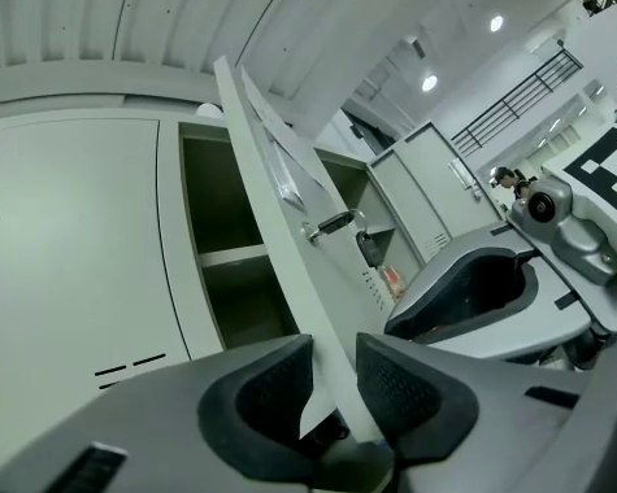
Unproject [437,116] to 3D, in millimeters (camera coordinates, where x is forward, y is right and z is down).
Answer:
(4681, 3954, -4146)

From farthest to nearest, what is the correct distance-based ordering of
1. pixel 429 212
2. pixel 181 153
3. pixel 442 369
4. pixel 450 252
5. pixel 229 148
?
1. pixel 429 212
2. pixel 229 148
3. pixel 181 153
4. pixel 450 252
5. pixel 442 369

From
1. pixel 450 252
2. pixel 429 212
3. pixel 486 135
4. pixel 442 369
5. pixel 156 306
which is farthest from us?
pixel 486 135

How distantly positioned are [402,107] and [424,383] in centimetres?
648.8

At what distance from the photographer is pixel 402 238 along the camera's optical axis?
59.2 centimetres

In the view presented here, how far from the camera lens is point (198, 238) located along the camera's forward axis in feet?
1.92

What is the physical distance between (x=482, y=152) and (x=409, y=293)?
7.04m

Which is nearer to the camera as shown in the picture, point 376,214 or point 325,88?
point 376,214

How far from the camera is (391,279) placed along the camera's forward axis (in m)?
0.54

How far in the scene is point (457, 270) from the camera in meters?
0.10

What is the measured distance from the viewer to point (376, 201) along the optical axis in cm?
63.9

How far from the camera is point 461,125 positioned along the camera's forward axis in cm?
428.1

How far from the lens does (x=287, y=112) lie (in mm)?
1265

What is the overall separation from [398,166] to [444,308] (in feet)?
1.85

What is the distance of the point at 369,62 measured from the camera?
38.23 inches

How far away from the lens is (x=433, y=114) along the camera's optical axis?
474.8 centimetres

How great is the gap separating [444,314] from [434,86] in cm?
697.4

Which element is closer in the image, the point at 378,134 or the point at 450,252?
the point at 450,252

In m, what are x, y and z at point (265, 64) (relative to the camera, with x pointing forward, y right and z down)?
(1.025, -0.325, -1.211)

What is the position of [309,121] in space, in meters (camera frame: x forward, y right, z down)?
(1.353, -0.009, -0.959)

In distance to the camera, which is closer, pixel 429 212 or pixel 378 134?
pixel 429 212

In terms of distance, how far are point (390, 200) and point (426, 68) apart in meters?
5.93

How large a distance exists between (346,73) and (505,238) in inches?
58.90
